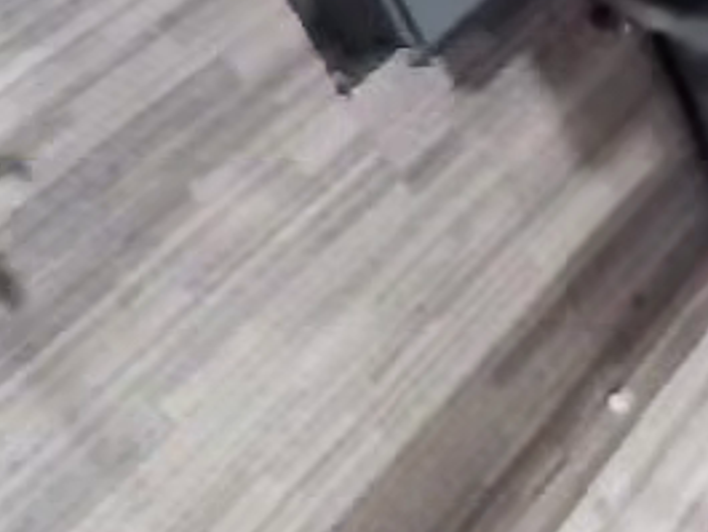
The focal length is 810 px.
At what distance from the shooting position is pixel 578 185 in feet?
3.101

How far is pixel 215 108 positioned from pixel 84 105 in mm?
116

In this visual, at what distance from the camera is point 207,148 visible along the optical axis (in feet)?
2.255

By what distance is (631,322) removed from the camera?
1019 mm

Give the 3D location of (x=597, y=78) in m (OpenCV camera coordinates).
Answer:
(0.275, -0.215, 0.944)

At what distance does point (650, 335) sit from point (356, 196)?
0.453 m

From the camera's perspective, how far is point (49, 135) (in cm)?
61.0

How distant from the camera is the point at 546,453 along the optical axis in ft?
3.147

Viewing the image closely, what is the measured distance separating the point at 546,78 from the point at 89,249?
20.90 inches

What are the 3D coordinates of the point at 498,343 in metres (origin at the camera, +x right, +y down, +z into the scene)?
(0.149, 0.076, 0.902)

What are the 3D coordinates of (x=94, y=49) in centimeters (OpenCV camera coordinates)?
(-20.7, -17.3, 62.1)

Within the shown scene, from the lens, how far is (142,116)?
65.1 centimetres

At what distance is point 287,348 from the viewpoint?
0.756 m

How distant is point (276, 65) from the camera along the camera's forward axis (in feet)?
2.347

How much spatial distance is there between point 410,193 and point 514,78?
0.181m

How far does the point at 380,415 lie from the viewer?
2.710ft

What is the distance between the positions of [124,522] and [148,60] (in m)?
0.379
